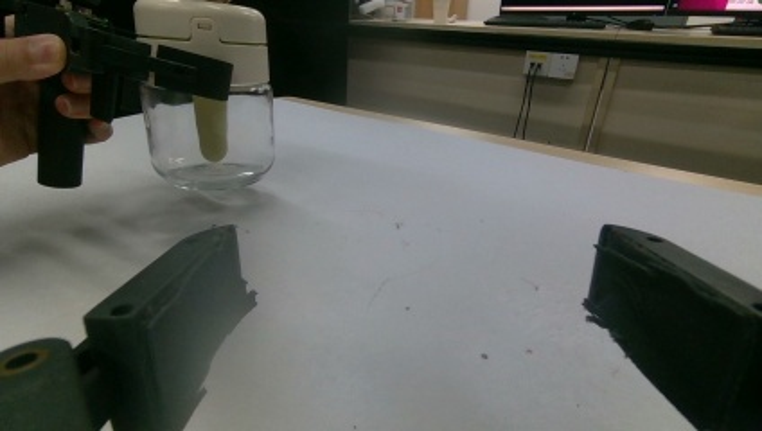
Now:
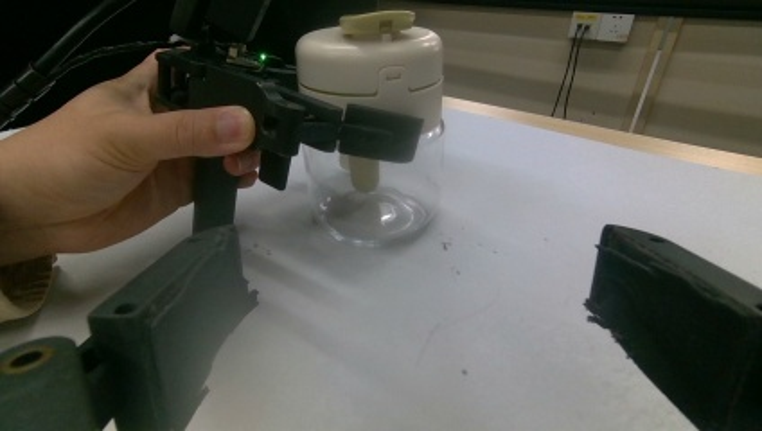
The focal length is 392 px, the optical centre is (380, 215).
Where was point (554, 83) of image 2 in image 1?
[512, 115]
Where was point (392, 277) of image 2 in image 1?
[350, 247]
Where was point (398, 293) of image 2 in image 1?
[354, 258]
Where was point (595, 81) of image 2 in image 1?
[549, 113]
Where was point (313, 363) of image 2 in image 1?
[282, 306]
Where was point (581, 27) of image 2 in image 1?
[534, 66]
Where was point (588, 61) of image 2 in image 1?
[541, 96]
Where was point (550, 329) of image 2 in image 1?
[477, 280]
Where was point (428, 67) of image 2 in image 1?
moved
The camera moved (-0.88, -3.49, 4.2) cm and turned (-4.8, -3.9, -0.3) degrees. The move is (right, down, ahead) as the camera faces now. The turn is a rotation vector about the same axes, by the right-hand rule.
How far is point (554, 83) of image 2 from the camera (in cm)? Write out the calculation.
Match in image 1: (512, 115)
Lens distortion: small
Corrected for the turn = (512, 115) rotated by (4.8, 3.9, 0.3) degrees = (547, 77)
Shift in x = 547 - 554 = -7 px, too small to triangulate
Depth by eye ≈ 135.6 cm
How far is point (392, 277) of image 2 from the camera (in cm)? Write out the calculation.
Match in image 1: (350, 247)
Lens distortion: small
Corrected for the turn = (350, 247) rotated by (4.8, 3.9, 0.3) degrees = (377, 214)
Shift in y = 214 - 277 = -63 px
Pixels from centre = 214 - 215 = -1 px
Depth = (focal length * move down - pixels from centre * move ahead) / shift = (392 * (-3.49) - (-1) * 4.2) / (-63) = (-1368.08 - (-4.2)) / (-63) = -1363.88 / (-63) = 21.6 cm
